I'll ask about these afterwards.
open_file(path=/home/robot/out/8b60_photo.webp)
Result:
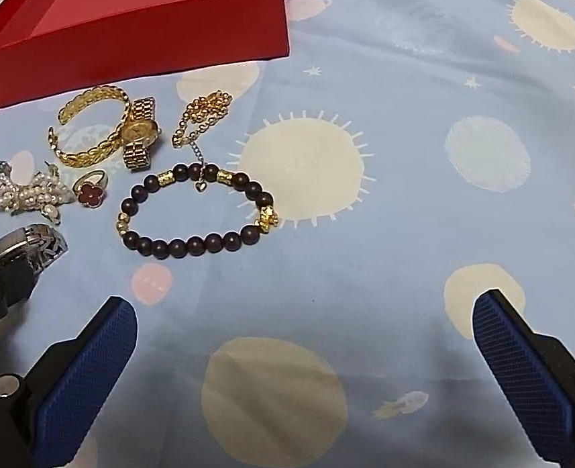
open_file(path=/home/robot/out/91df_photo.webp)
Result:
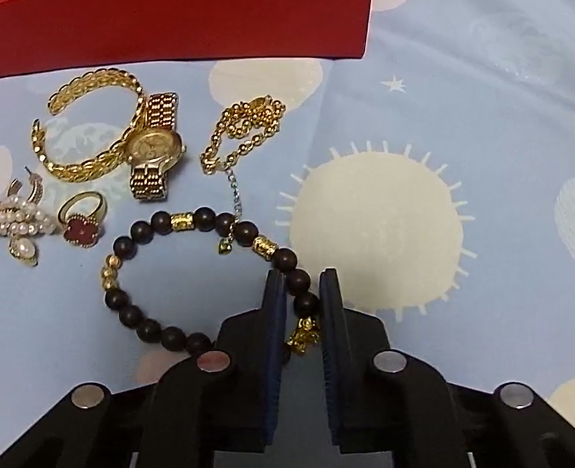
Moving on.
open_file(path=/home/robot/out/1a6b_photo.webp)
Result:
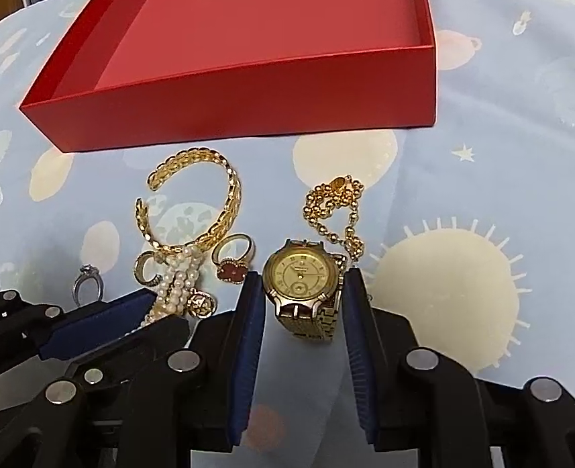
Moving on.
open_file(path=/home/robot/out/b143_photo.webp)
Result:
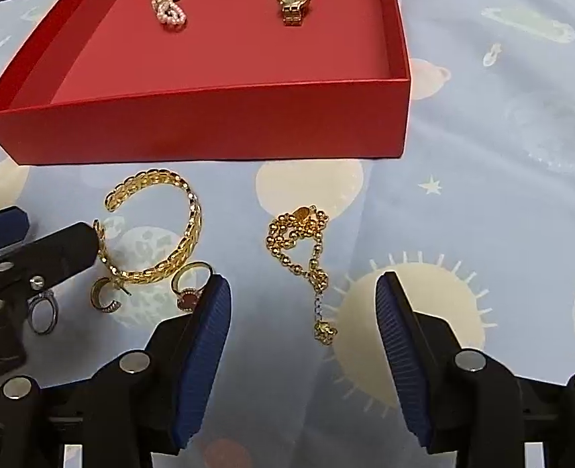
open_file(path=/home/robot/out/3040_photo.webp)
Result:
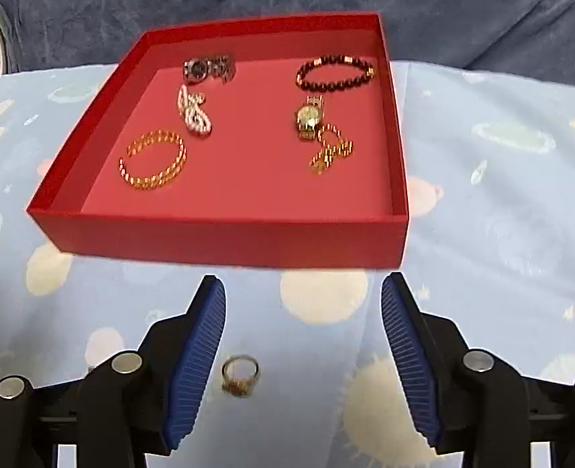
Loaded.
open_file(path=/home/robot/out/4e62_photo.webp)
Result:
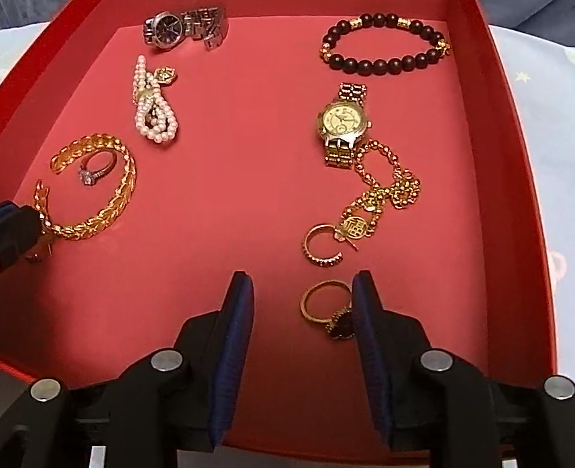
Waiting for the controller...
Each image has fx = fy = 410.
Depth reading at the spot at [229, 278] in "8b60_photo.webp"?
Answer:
17.0 centimetres
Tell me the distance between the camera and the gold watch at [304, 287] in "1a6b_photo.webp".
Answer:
12.4 centimetres
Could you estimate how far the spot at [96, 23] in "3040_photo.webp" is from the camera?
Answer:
86.6 centimetres
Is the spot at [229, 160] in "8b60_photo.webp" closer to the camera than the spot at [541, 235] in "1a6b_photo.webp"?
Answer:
Nope
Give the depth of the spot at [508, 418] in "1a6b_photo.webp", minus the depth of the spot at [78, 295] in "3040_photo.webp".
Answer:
-18.4 centimetres
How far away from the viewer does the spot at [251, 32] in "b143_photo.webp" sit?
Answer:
25.4 centimetres
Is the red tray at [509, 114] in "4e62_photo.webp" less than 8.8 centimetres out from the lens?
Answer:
Nope
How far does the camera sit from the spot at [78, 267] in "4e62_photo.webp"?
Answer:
16.9 centimetres
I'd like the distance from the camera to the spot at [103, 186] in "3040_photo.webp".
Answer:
31.2 centimetres
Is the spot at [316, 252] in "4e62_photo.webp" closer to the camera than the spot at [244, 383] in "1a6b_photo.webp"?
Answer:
Nope
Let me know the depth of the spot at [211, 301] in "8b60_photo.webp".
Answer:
16.5 centimetres
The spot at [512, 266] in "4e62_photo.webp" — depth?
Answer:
11.9 centimetres
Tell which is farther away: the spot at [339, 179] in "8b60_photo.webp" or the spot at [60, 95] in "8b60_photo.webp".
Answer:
The spot at [60, 95] in "8b60_photo.webp"
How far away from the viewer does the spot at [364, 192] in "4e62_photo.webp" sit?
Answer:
17.1 centimetres
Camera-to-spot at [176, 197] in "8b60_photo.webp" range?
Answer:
19.3 centimetres
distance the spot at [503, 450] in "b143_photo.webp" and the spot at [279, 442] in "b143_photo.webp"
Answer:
10.5 centimetres
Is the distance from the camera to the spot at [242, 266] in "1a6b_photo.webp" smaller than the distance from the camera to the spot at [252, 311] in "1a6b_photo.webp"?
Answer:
Nope
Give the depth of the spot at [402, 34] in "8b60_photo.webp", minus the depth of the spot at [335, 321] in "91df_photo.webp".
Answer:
13.3 centimetres
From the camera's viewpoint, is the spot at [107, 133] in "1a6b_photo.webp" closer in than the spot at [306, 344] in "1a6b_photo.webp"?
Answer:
Nope
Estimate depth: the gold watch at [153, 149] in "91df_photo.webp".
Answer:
14.3 centimetres
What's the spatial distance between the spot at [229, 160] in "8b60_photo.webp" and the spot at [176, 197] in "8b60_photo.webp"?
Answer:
3.2 centimetres
